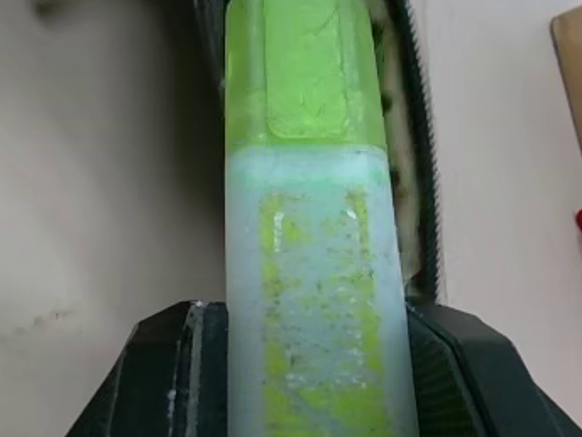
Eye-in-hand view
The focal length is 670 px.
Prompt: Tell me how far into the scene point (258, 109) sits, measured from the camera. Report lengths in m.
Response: 0.095 meters from the camera.

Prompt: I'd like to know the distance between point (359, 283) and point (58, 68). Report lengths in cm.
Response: Best guess: 13.5 centimeters.

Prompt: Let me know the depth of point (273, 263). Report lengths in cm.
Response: Its depth is about 8.7 centimeters.

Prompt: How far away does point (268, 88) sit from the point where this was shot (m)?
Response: Maybe 0.096 meters.

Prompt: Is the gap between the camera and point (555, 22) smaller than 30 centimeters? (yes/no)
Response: no

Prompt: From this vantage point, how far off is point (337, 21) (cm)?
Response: The depth is 10.0 centimeters.

